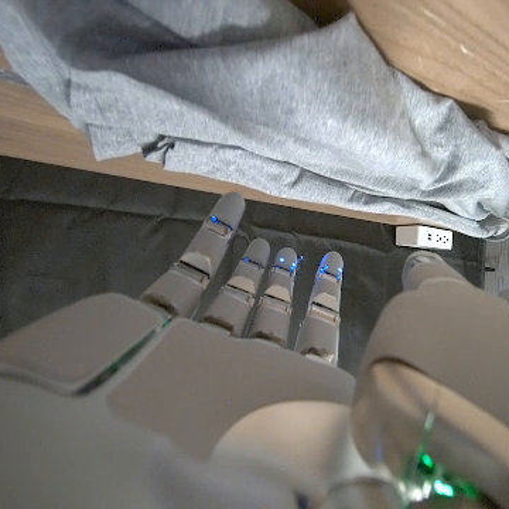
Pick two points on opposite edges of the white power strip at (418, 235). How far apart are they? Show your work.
Physical size: about 14.8 cm
Opposite edges: (395, 233), (452, 240)
Size in the image = sqrt((452 - 395)^2 + (240 - 233)^2) = 57 px
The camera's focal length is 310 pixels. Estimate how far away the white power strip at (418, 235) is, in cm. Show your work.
Depth = focal length * physical size / size in the image = 310 * 14.8 / 57 = 80.5 cm
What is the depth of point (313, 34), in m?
0.12
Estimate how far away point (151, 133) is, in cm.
26.4
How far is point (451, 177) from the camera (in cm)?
25.1
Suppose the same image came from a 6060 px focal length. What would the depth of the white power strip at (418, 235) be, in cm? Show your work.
Depth = focal length * physical size / size in the image = 6060 * 14.8 / 57 = 1573.5 cm
